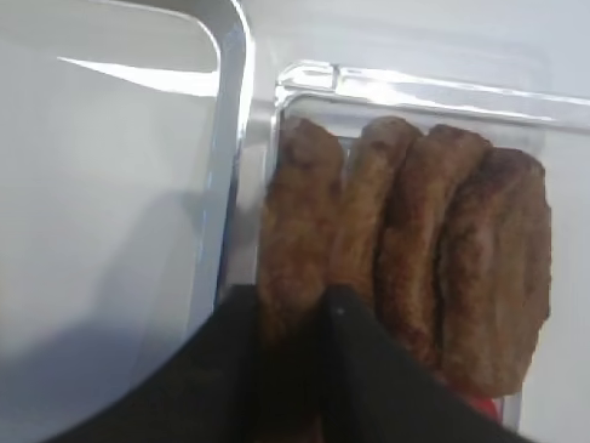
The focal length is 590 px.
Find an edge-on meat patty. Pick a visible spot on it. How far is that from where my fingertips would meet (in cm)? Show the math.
Where the fingertips would meet: pixel (290, 330), depth ≈ 12.2 cm
Edge-on meat patty: pixel (496, 245), depth ≈ 20.1 cm
Ahead = object depth - fingertip depth = 20.1 - 12.2 = 7.9 cm
Right of the fingertips ≈ 6.9 cm
Down from the fingertips ≈ -1.3 cm
Straight-line distance = √(ahead² + right² + down²) = √(7.9² + 6.9² + (-1.3)²) = 10.6 cm
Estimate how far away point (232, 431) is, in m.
0.075
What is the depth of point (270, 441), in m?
0.115
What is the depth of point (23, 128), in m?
0.220
